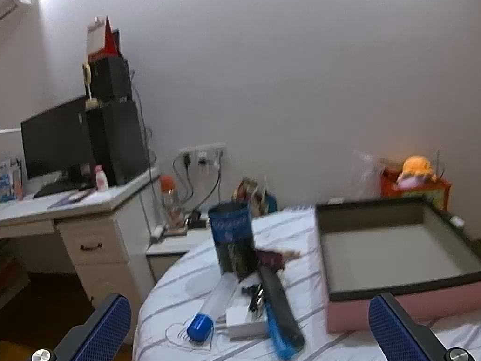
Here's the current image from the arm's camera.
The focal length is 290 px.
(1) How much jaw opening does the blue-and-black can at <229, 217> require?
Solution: Approximately 60 millimeters.
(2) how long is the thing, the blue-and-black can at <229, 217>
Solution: Approximately 128 millimeters.
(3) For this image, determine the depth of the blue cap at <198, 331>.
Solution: Approximately 324 millimeters.
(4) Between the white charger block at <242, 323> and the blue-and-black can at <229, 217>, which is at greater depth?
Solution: The blue-and-black can.
